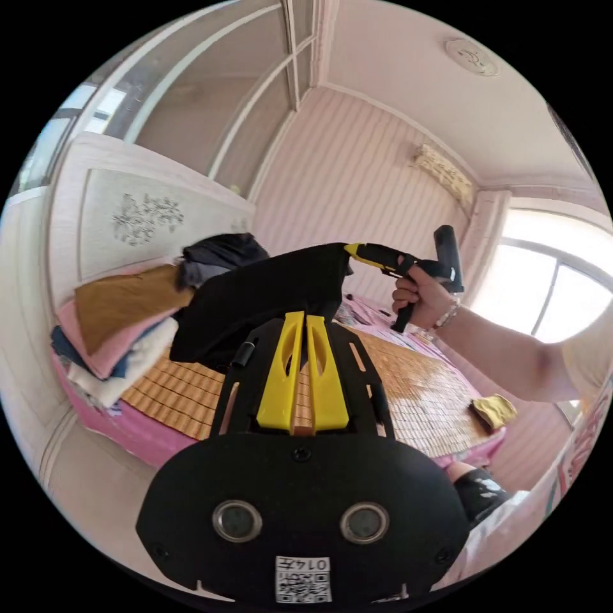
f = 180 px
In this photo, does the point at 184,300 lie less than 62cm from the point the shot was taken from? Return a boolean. true
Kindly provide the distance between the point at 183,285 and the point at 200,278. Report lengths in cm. 5cm
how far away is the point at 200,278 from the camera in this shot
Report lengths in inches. 18in
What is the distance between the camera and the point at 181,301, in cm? 40cm
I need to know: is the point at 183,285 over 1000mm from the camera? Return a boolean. false
